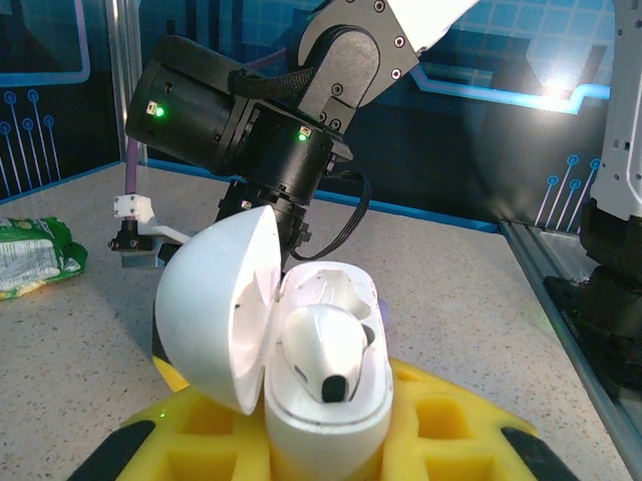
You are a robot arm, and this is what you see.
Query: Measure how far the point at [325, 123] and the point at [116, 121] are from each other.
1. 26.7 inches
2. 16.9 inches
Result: 1.
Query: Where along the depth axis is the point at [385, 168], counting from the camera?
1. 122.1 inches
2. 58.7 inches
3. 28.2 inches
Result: 3.
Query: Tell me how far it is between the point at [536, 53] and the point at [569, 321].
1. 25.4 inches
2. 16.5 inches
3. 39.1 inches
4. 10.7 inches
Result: 2.
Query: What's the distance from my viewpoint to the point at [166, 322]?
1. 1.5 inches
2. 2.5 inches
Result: 2.
